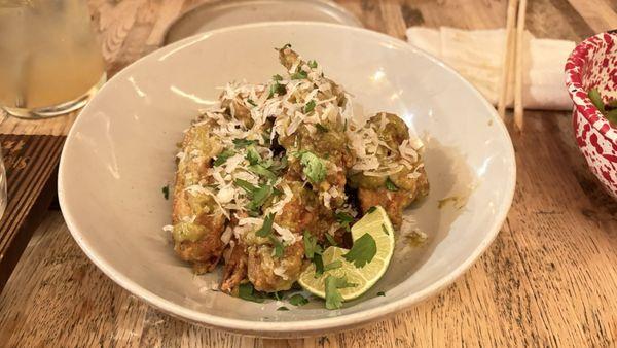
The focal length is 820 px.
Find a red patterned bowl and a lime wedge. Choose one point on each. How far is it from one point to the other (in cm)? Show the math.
Red patterned bowl: at (584, 113), depth ≈ 40.5 cm
Lime wedge: at (348, 268), depth ≈ 37.0 cm
Gap in the image plane ≈ 13.9 cm
Depth gap = 40.5 − 37.0 = 3.5 cm
Total distance = √(gap in the image plane² + depth gap²) = √(13.9² + 3.5²) = 14.3 cm
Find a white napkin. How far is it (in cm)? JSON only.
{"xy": [490, 62], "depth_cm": 55.8}
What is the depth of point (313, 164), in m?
0.372
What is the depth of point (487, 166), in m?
0.406
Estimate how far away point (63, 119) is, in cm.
50.0
